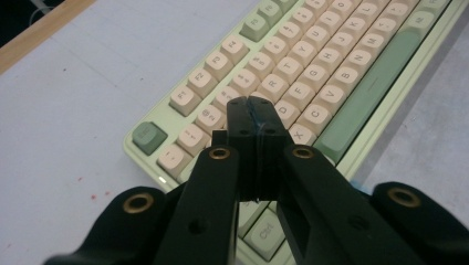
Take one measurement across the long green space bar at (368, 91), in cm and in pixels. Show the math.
True size ≈ 1.7 cm
Edges: (359, 84), (381, 100)
Size in pixels = √((381 - 359)² + (100 - 84)²) = 27 px
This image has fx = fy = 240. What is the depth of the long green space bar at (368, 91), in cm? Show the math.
Distance from the camera = focal length × true size / size in pixels = 240 × 1.7 / 27 = 15.1 cm
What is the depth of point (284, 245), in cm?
13.3
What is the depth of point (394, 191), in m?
0.064
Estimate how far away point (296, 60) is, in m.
0.182
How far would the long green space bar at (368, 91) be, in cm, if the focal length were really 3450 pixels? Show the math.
Distance from the camera = focal length × true size / size in pixels = 3450 × 1.7 / 27 = 217.2 cm
